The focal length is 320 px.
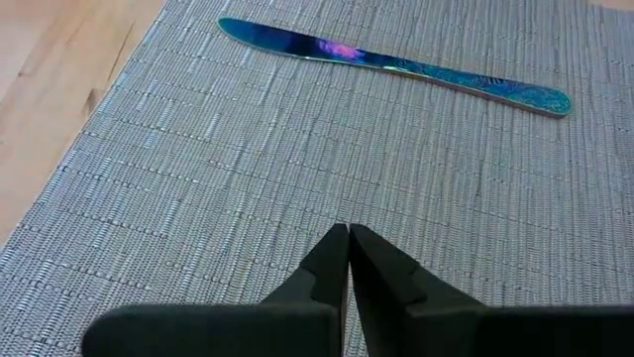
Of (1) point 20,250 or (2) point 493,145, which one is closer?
(1) point 20,250

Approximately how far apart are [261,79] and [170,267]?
123 millimetres

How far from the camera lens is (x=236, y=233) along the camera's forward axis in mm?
165

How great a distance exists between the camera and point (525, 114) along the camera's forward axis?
0.21m

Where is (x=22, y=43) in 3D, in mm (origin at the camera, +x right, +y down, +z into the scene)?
(-194, -91, 207)

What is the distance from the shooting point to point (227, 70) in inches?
8.11

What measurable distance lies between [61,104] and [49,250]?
0.09 metres

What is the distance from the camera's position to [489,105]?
0.679 ft

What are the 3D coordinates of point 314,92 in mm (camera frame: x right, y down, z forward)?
(-3, -56, 203)

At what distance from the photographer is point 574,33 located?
23.9 cm

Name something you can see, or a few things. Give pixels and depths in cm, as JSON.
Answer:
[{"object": "iridescent knife", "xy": [397, 60], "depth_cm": 21.2}]

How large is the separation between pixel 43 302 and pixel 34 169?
0.242 ft

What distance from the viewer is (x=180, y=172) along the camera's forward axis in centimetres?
17.7

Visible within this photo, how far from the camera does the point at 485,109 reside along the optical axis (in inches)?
8.09

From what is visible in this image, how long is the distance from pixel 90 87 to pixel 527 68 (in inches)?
11.37

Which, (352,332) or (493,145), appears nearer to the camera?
(352,332)

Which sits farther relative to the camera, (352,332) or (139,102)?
(139,102)

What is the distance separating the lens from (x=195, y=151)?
0.18 meters
